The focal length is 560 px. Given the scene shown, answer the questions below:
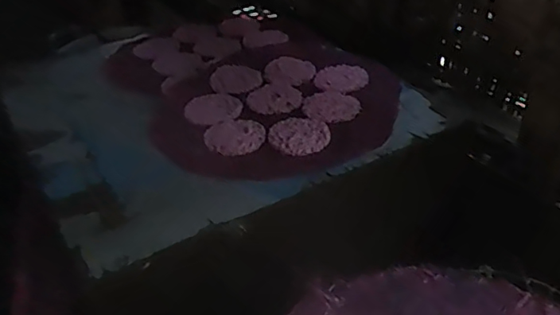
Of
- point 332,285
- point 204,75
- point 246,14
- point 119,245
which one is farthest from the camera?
point 246,14

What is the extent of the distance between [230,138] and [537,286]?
0.387 meters

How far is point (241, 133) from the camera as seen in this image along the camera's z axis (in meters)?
0.729

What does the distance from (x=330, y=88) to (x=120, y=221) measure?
14.14 inches

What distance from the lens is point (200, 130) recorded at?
75.5cm

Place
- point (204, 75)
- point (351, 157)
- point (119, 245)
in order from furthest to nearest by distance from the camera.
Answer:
1. point (204, 75)
2. point (351, 157)
3. point (119, 245)

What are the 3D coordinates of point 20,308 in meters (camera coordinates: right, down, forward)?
(-0.385, 0.223, 0.834)

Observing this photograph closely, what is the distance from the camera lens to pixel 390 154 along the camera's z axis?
27.57 inches

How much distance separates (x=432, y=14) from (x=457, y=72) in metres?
0.113

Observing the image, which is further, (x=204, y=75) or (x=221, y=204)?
(x=204, y=75)

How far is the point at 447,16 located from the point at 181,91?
1.611 feet

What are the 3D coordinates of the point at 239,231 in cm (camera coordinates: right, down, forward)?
(-4.5, 8.3, 62.8)

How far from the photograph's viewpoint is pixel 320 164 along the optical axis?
26.70 inches

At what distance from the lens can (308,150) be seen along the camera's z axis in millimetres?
703

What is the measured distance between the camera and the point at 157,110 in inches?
33.28

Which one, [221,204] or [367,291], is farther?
[221,204]

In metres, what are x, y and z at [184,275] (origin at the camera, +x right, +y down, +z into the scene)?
(-0.141, 0.174, 0.830)

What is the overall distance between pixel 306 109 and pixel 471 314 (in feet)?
1.189

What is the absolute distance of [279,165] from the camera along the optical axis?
0.681 m

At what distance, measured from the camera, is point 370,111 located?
0.769 m

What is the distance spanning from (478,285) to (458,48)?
57.6 centimetres

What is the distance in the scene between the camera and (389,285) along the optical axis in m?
0.556

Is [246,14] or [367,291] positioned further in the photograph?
[246,14]
